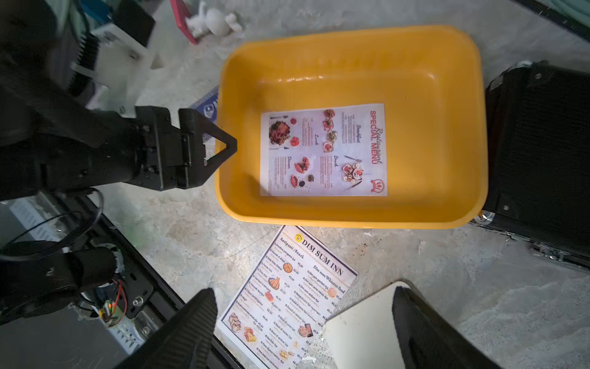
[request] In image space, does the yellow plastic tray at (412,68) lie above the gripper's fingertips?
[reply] Yes.
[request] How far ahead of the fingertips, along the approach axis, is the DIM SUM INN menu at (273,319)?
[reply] 15 cm.
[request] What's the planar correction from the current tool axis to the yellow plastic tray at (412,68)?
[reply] Right: 18 cm, then up: 9 cm.
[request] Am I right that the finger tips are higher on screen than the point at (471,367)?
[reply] Yes.
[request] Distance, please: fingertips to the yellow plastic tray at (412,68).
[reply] 37 cm.
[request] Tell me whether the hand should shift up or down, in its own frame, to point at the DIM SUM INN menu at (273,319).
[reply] Down.
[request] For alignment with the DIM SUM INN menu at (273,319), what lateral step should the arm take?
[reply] Left: 4 cm.
